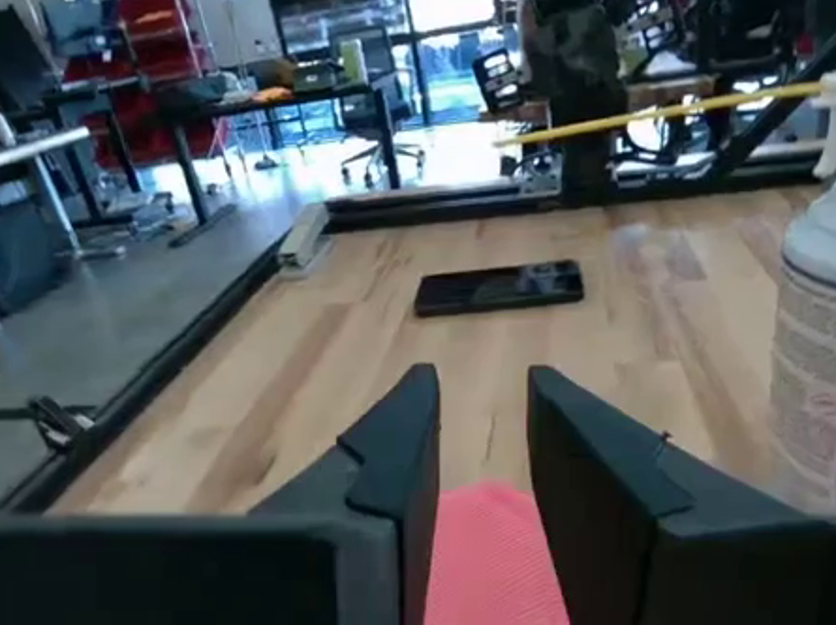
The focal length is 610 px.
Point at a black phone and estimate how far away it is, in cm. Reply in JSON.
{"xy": [528, 286], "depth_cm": 54.2}
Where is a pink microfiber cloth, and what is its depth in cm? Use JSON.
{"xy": [495, 588], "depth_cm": 24.5}
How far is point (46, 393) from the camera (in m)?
2.48
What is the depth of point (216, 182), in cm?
506.4
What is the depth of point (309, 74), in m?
3.61
